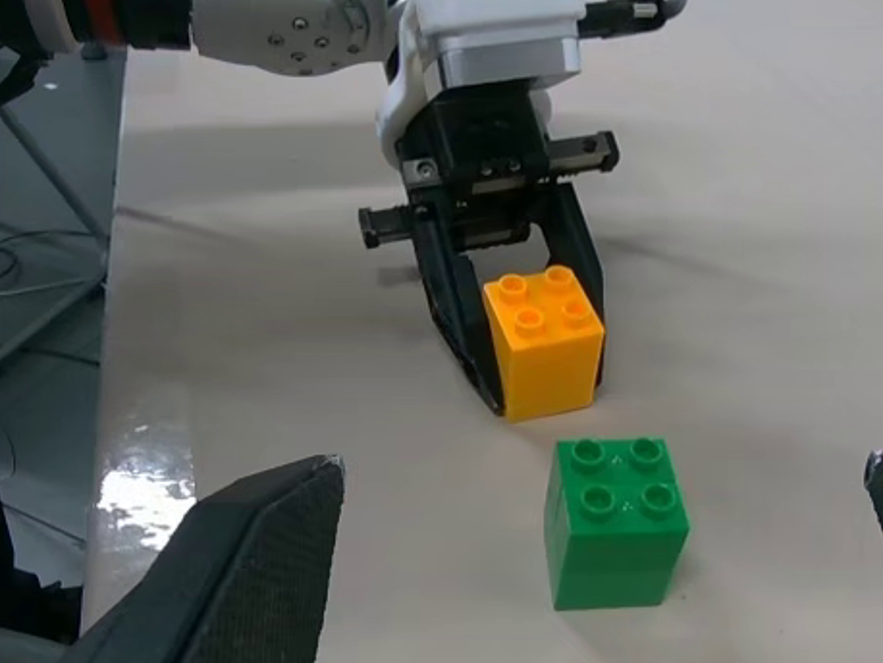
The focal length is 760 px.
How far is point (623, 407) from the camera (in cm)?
27.0
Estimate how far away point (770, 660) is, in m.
0.21
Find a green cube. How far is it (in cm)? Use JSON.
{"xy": [614, 517], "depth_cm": 19.5}
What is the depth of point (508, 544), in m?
0.23
